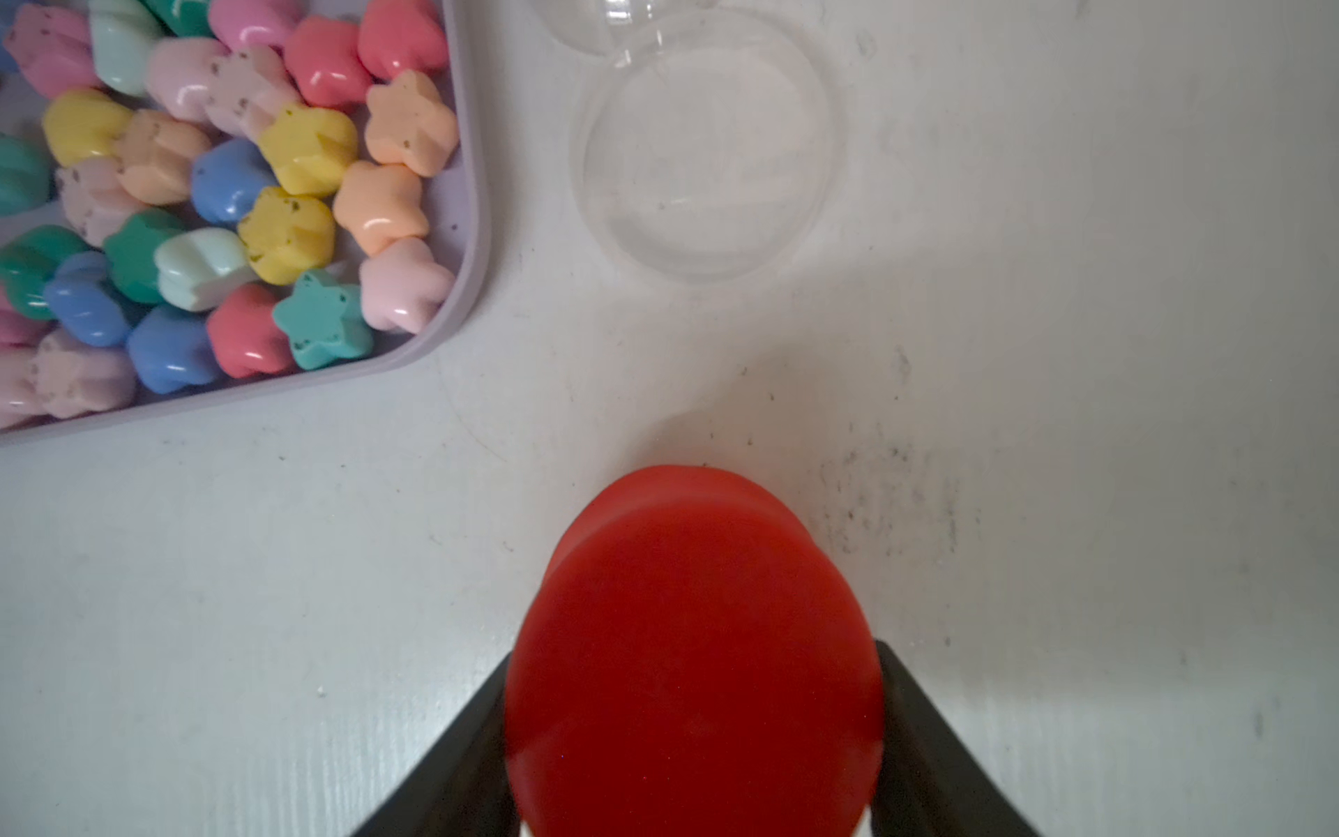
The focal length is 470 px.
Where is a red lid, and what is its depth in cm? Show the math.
Position in the image: (694, 687)
Edge pixels: (514, 652), (875, 652)
Size in pixels = 875 - 514 = 361 px
Physical size ≈ 5.5 cm
Depth = focal length * physical size / size in pixels = 470 * 5.5 / 361 = 7.2 cm
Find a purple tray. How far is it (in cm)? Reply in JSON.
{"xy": [453, 193], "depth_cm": 13.4}
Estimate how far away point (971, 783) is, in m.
0.064
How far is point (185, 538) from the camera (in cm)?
14.1
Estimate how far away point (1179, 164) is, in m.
0.116
